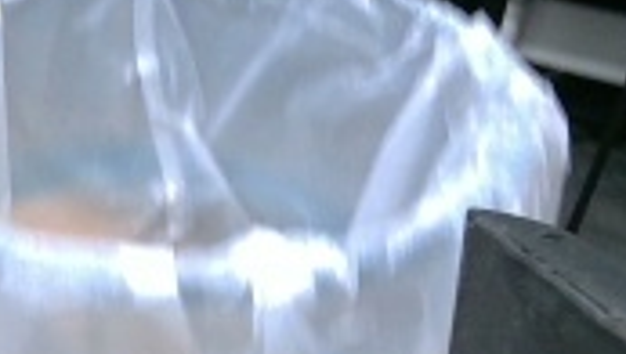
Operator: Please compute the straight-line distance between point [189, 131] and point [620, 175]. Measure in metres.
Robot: Roughly 1.873 metres
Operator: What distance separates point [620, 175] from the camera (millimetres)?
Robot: Roughly 2086 millimetres
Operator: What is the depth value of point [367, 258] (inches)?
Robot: Roughly 7.4 inches
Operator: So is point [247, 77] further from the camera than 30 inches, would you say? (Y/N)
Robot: N
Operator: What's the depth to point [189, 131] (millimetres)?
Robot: Roughly 382 millimetres
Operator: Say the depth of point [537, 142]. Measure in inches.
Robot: Roughly 9.8 inches
